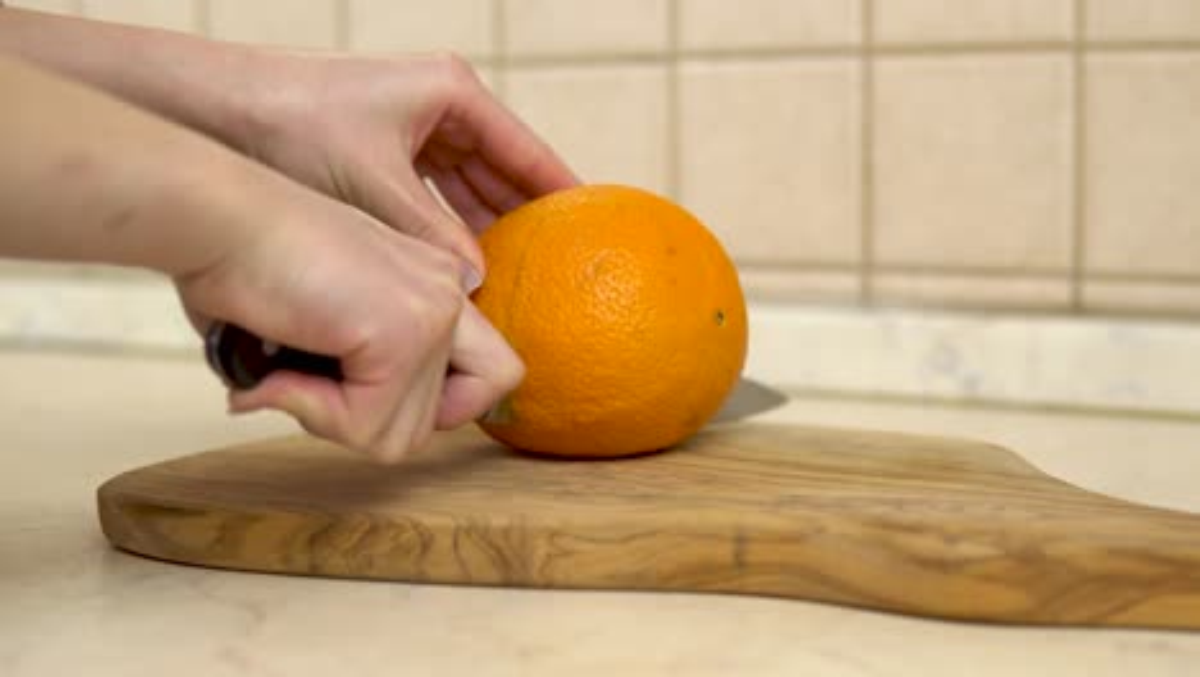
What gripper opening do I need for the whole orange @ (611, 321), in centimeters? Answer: Approximately 8.9 cm.
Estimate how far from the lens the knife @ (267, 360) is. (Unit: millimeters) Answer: The knife @ (267, 360) sits about 696 mm away.
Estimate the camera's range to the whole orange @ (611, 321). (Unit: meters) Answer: Close to 0.773 m.
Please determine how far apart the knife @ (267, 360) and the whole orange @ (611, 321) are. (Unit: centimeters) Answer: Roughly 12.7 cm in a straight line.
